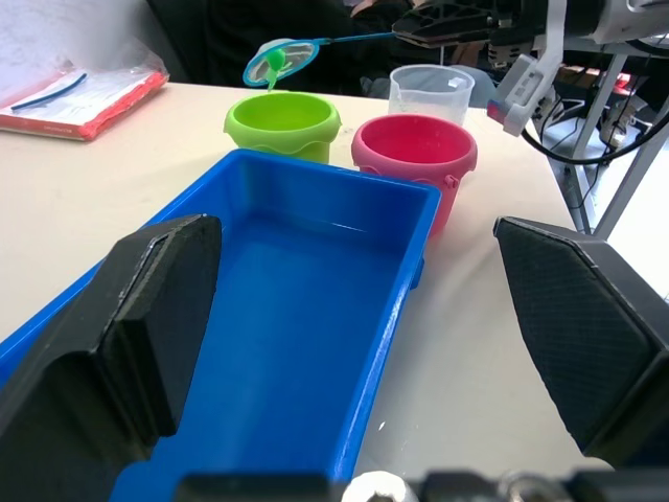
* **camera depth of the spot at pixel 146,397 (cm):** 6.3
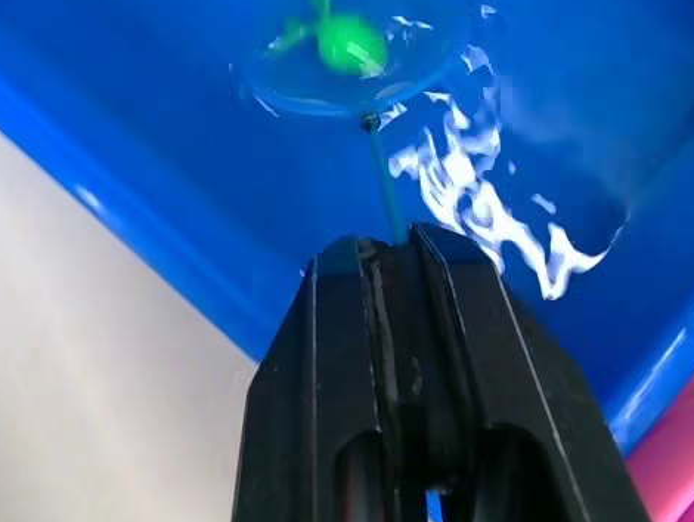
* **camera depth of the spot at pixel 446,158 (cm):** 17.0
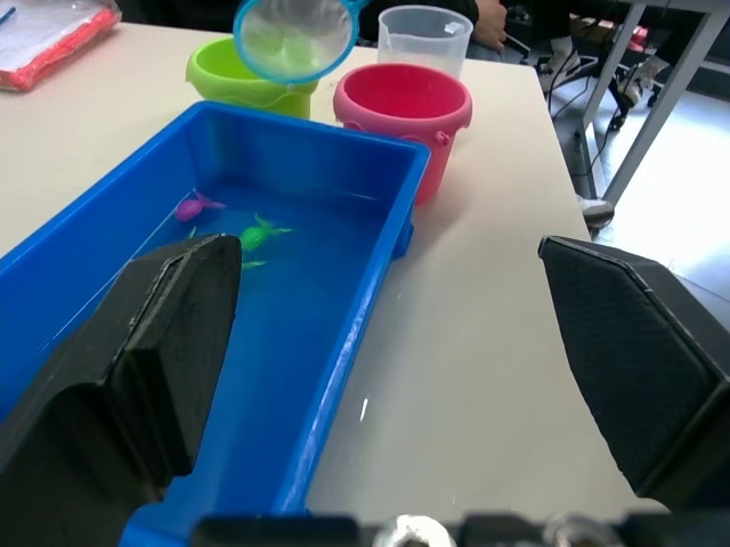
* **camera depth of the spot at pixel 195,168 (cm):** 33.1
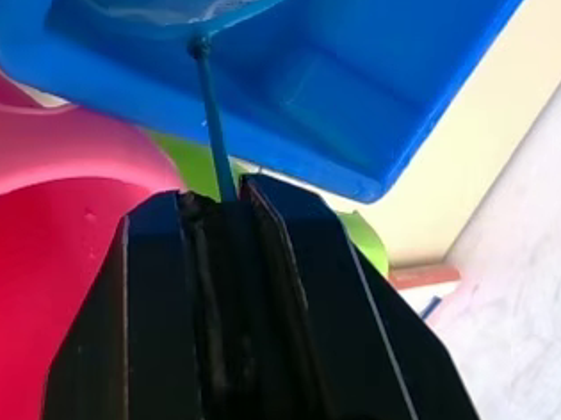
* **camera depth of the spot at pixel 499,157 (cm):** 63.6
